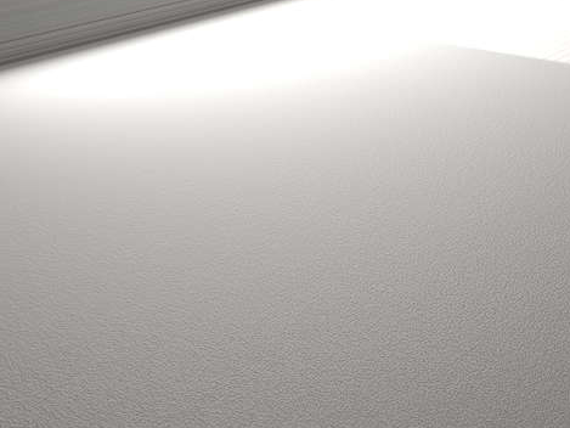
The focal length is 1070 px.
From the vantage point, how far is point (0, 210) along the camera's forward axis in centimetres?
268

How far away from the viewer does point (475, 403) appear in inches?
68.2

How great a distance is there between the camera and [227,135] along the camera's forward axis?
3223mm

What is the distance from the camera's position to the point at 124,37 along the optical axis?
489cm

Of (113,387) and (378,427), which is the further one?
(113,387)

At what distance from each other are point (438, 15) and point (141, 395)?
11.5 feet

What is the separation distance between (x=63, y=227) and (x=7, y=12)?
7.01 feet

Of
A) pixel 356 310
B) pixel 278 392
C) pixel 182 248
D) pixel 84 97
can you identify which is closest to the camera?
pixel 278 392

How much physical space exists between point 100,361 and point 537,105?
192cm

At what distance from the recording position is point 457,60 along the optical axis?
4.03m

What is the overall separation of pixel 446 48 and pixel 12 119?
5.70ft

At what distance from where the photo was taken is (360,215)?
8.28 ft

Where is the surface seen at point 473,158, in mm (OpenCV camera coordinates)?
(498, -149, 2888)

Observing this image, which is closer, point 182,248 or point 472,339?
point 472,339

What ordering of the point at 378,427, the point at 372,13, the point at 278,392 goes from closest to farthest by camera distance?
the point at 378,427, the point at 278,392, the point at 372,13

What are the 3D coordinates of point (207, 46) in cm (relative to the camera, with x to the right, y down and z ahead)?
(-33, -71, 455)

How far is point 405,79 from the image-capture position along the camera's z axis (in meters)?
3.78

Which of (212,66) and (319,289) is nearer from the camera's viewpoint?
(319,289)

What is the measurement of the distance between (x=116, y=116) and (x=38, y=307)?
1469 mm

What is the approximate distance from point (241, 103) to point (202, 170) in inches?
28.4

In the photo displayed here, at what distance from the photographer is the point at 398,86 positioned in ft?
12.1

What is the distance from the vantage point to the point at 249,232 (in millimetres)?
2457

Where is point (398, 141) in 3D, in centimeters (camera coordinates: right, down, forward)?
(32, -21, 307)
